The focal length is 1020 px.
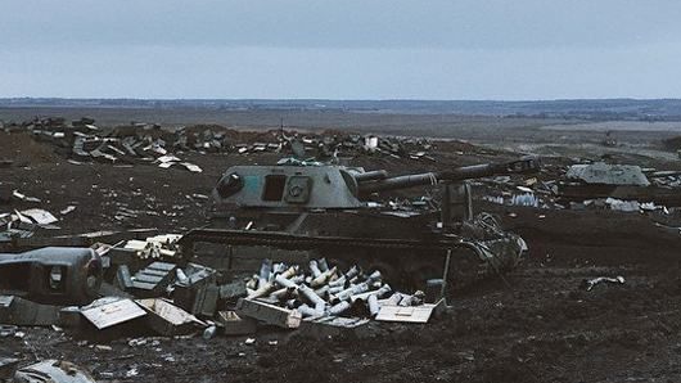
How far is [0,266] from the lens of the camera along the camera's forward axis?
5458mm

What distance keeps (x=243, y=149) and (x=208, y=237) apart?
25.8 m

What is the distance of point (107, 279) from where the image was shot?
14.9m

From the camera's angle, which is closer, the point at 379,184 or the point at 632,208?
the point at 379,184

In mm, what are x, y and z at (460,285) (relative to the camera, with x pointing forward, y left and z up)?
(16422, -1936, -1523)

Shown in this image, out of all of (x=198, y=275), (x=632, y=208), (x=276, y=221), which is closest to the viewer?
(x=198, y=275)

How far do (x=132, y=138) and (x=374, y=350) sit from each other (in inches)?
1200

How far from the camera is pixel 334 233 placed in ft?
55.3

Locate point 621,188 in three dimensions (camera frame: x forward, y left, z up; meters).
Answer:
(31.08, -8.53, 0.10)

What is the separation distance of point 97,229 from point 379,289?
9945 millimetres

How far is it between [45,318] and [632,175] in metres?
22.3

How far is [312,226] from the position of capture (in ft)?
55.5

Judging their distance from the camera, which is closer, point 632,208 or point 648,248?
point 648,248

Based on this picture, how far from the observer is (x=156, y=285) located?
47.5ft

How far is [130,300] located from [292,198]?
481 centimetres

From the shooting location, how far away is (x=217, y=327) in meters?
13.4

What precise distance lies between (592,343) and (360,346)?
9.00 ft

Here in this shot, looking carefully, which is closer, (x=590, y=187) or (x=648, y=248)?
(x=648, y=248)

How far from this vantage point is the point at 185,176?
33311mm

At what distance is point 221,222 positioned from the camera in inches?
695

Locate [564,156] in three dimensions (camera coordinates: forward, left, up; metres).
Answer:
(58.28, -12.78, 2.01)

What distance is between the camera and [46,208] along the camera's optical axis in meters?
25.5

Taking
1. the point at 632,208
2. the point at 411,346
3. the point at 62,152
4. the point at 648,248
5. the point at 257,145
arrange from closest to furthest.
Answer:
the point at 411,346, the point at 648,248, the point at 632,208, the point at 62,152, the point at 257,145
